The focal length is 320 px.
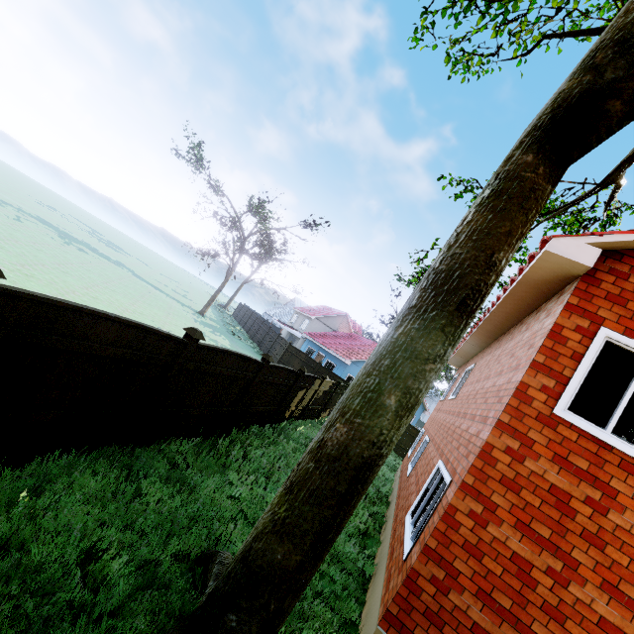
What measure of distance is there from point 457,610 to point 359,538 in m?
4.03

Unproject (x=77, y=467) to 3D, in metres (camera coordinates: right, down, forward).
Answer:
(-3.51, 2.20, 4.65)

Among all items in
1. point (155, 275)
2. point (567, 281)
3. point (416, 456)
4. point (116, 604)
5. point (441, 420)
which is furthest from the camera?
point (155, 275)

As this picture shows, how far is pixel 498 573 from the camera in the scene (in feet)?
13.4

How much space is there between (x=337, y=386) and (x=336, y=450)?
14.6 meters

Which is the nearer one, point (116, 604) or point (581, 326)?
point (116, 604)

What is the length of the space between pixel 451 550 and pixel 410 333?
11.5 ft

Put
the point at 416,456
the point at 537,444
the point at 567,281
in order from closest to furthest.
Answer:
1. the point at 537,444
2. the point at 567,281
3. the point at 416,456

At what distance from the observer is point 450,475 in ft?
17.2

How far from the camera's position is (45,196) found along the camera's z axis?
161 feet

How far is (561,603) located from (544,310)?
4.18 meters

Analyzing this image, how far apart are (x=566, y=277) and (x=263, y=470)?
24.1ft

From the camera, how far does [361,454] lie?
8.78 feet

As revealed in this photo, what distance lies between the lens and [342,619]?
16.3 feet

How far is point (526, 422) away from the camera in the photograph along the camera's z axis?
441 cm

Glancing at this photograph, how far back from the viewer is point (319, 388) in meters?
14.1

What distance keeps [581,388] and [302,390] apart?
28.3 ft

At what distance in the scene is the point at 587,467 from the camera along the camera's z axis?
13.5 feet

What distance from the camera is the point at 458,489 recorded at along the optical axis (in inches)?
174

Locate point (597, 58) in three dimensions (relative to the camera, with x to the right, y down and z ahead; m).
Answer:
(2.33, -2.14, 2.63)

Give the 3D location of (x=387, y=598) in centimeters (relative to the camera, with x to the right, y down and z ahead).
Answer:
(101, 403, 453)

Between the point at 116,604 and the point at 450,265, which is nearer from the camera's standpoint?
the point at 450,265

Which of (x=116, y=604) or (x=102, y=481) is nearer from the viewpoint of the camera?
(x=116, y=604)
